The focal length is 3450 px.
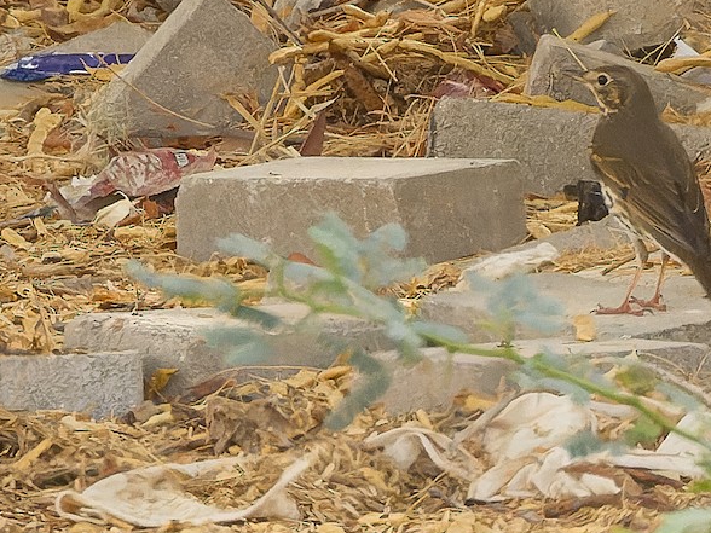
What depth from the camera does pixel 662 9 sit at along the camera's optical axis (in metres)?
15.5

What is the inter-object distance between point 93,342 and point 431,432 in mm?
1991

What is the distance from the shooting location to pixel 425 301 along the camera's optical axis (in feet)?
29.0

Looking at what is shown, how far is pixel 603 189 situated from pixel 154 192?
4976mm

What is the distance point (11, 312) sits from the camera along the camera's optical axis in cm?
1015

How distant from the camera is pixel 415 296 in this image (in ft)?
33.8

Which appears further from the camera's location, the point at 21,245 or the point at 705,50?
the point at 705,50

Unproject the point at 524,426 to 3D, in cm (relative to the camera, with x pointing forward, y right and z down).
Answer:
(718, 35, 33)

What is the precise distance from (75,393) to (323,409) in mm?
658

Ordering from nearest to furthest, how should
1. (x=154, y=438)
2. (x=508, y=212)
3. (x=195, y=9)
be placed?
(x=154, y=438)
(x=508, y=212)
(x=195, y=9)

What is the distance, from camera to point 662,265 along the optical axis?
29.7 ft

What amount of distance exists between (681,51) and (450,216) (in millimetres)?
3725

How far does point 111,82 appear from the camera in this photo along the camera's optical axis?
15.1 meters

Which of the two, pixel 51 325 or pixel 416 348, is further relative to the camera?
pixel 51 325

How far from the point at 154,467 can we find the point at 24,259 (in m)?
5.08

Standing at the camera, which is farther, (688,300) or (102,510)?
(688,300)

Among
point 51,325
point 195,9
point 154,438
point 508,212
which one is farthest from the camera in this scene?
point 195,9

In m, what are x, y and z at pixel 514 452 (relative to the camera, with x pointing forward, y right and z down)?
(7.00, 0.32, 0.38)

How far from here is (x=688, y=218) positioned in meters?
8.30

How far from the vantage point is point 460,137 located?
13.6 metres

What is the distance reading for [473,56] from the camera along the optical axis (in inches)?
607

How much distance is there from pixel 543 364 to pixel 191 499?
4.35 m

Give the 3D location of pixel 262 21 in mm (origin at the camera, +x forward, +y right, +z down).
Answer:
(15847, -424, -1125)
